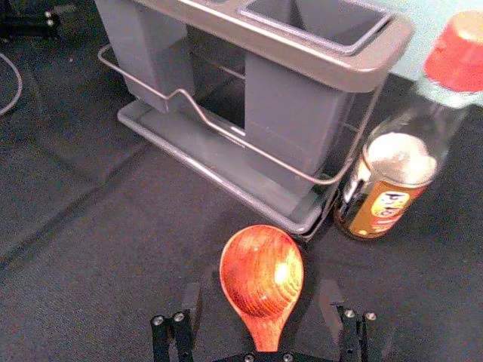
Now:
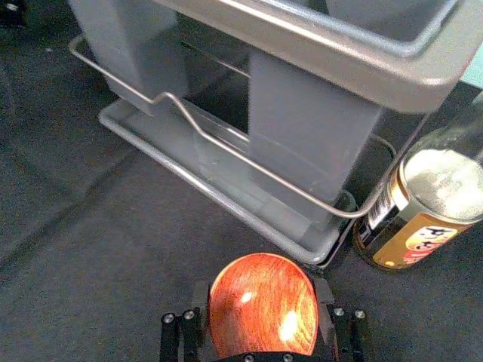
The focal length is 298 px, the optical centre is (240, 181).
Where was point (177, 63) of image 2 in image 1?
[187, 68]
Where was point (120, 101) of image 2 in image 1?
[136, 102]
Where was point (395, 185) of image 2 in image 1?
[361, 162]
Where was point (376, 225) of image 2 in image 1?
[349, 198]
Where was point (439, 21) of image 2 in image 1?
[372, 32]
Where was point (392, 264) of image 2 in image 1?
[365, 233]
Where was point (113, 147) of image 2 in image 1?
[129, 140]
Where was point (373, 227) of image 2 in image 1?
[347, 200]
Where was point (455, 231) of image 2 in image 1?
[407, 195]
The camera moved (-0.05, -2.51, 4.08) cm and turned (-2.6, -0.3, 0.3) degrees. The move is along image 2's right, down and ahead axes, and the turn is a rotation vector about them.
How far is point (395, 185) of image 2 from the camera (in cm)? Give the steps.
In image 1: (361, 162)
Lens distortion: small
Without the rotation = (361, 162) rotated by (2.6, 0.3, -0.3) degrees = (363, 148)
Parallax in y = 148 − 185 = -37 px
Pixels from centre = 148 − 181 = -33 px
Depth = (focal length × move down − pixels from centre × move ahead) / parallax = (298 × (-2.51) − (-33) × 4.08) / (-37) = (-747.98 − (-134.64)) / (-37) = -613.34 / (-37) = 16.6 cm
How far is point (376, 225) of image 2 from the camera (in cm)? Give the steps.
In image 1: (349, 198)
Lens distortion: small
Without the rotation = (349, 198) rotated by (2.6, 0.3, -0.3) degrees = (351, 184)
Parallax in y = 184 − 225 = -41 px
Pixels from centre = 184 − 181 = 3 px
Depth = (focal length × move down − pixels from centre × move ahead) / parallax = (298 × (-2.51) − 3 × 4.08) / (-41) = (-747.98 − 12.24) / (-41) = -760.22 / (-41) = 18.5 cm
